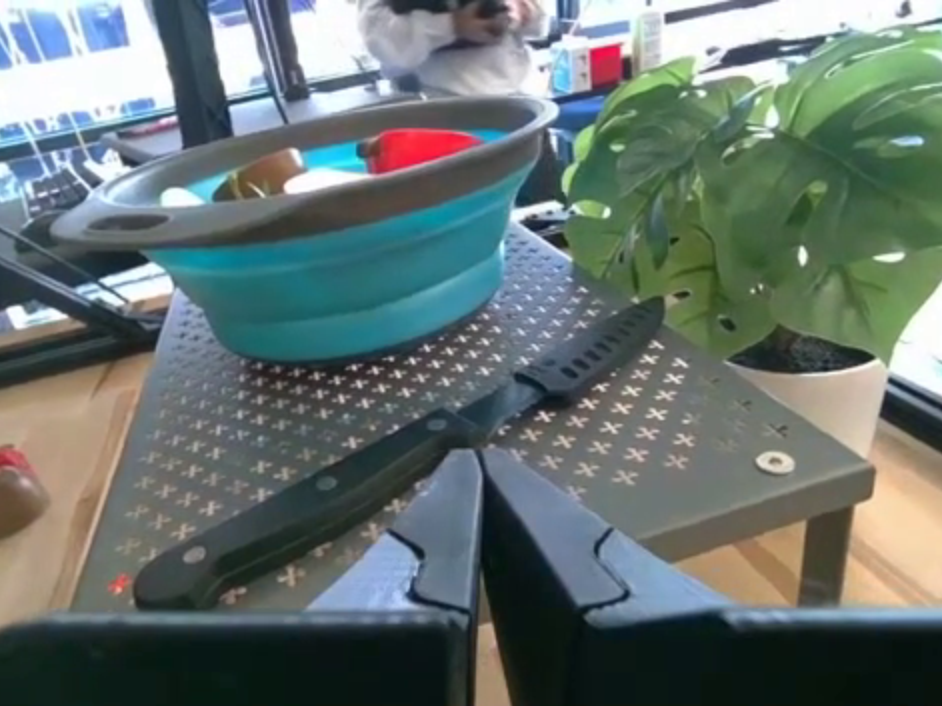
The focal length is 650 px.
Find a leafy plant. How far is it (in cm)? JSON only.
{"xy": [793, 181], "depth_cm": 23.6}
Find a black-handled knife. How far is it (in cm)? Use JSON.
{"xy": [371, 481], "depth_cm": 18.5}
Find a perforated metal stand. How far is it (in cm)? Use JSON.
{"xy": [675, 433], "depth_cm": 19.8}
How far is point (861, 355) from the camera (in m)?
0.309
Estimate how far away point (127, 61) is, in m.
3.123
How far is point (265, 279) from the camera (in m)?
0.225
